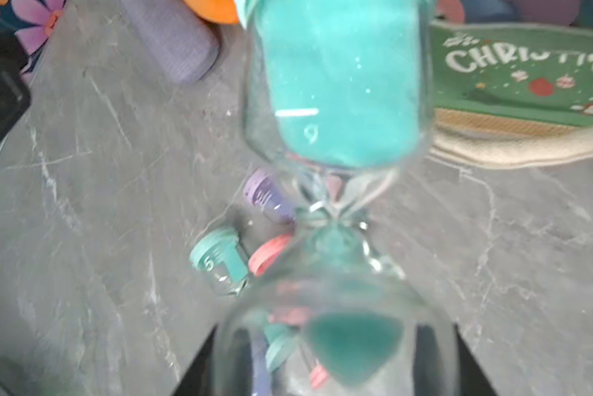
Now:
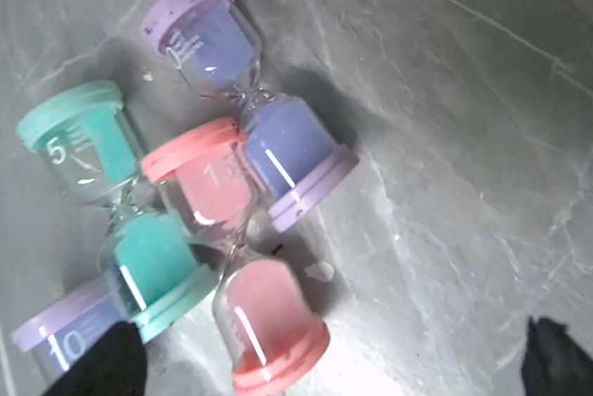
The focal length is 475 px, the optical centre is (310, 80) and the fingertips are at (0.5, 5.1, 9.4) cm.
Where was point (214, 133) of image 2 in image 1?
[282, 241]
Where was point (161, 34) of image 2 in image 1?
[252, 194]
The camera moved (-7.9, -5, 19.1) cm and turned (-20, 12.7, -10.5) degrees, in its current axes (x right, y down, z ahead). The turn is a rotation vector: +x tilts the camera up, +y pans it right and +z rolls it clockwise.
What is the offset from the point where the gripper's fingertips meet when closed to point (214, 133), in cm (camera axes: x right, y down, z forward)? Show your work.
In image 1: (282, 241)
Lens distortion: small, but non-square pixels can throw off triangulation
Depth ≈ 20.1 cm
Right of the camera = (x − centre x) × depth ÷ focal length = (214 − 310) × 20.1 ÷ 475 = -4.1 cm
Down from the camera = (y − centre y) × depth ÷ focal length = (133 − 80) × 20.1 ÷ 475 = 2.2 cm
Offset = (right, down, depth) − fingertips = (-4.1, 2.2, 20.1) − (0.5, 5.1, 9.4) = (-4.6, -2.9, 10.7) cm
Between the fingers? no
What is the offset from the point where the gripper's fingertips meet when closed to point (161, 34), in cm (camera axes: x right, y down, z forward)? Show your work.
In image 1: (252, 194)
Lens distortion: small, but non-square pixels can throw off triangulation
Depth ≈ 19.3 cm
Right of the camera ≈ -6.1 cm
Down from the camera ≈ -1.7 cm
Offset = (right, down, depth) − fingertips = (-6.1, -1.7, 19.3) − (0.5, 5.1, 9.4) = (-6.6, -6.8, 9.9) cm
Between the fingers? no
